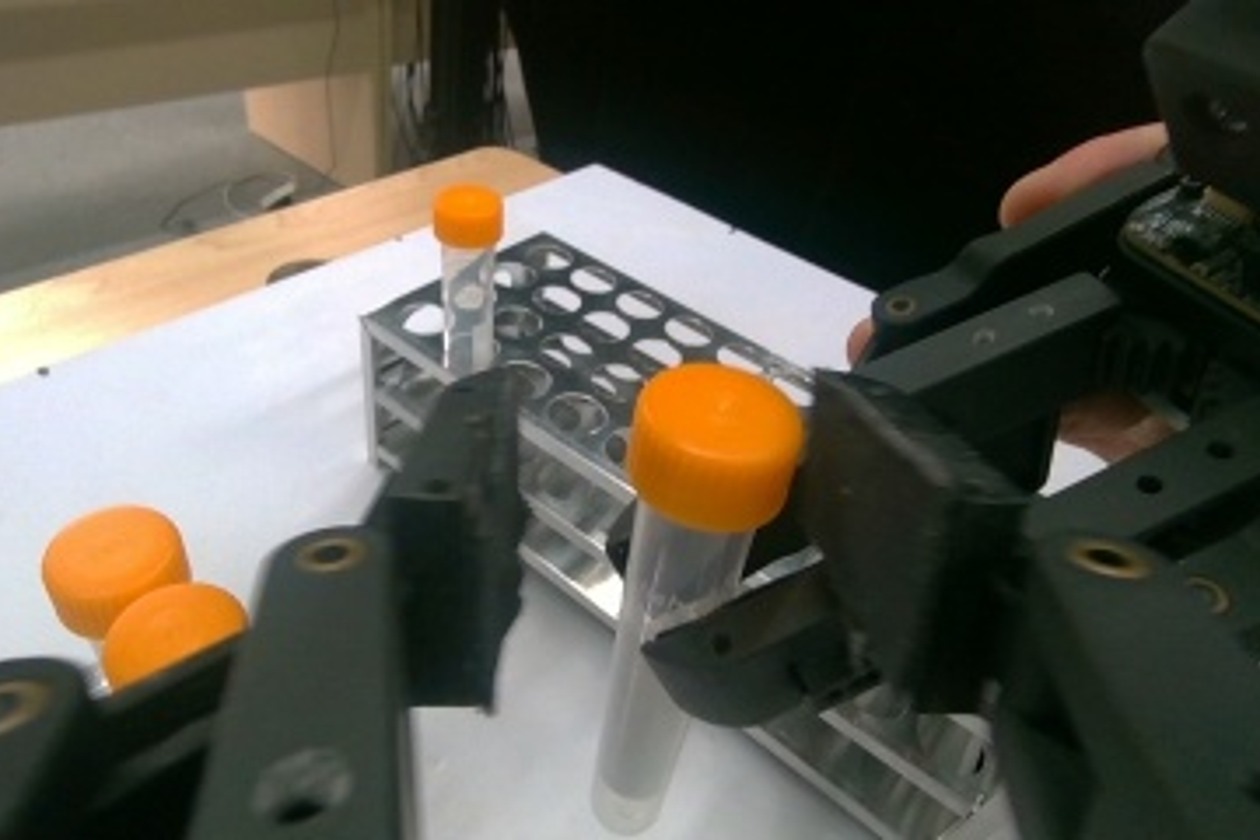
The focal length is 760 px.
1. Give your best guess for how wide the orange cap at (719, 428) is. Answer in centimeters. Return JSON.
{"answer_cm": 2.0}
